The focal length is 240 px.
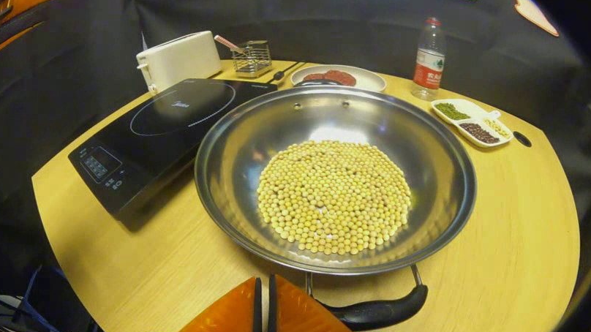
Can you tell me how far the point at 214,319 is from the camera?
83mm

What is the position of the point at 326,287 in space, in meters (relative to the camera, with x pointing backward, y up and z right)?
(-0.182, -0.120, 0.031)

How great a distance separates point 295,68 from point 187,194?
0.53 m

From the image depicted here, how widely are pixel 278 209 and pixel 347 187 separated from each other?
8.2 centimetres

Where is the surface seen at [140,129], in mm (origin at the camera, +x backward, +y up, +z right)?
(-306, 70, -237)

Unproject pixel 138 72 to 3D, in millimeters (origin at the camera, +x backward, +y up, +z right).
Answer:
(-816, 510, -685)

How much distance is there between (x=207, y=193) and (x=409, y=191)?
216mm

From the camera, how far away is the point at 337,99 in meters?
0.32

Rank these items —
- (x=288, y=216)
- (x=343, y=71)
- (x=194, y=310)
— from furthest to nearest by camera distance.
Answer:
(x=343, y=71)
(x=288, y=216)
(x=194, y=310)

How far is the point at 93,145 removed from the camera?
0.28 meters

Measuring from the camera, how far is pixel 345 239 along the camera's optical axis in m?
0.21

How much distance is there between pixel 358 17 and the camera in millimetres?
510

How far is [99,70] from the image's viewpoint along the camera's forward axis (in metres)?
0.75

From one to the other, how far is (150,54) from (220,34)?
0.38 meters

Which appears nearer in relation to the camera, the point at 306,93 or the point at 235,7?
the point at 306,93

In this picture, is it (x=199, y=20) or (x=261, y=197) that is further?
(x=199, y=20)

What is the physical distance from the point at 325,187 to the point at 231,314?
0.19 metres

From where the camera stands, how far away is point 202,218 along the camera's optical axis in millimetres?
244

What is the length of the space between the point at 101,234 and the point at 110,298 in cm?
10.4

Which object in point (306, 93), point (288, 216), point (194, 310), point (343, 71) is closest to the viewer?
point (194, 310)

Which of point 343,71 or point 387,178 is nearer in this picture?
point 387,178

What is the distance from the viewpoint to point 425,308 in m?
0.15

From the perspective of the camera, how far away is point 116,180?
0.717ft
